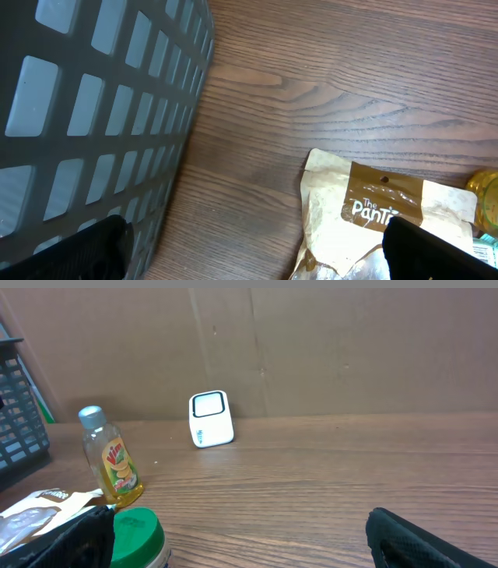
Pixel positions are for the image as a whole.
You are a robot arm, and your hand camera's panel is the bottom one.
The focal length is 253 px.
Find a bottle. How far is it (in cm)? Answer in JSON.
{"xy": [113, 459], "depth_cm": 38.1}
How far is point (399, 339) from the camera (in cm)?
49.4
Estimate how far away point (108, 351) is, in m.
0.72
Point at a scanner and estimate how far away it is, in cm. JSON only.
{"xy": [210, 418], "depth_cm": 54.0}
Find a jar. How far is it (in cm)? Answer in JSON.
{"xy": [139, 537], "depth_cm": 23.5}
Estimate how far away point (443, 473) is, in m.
0.36
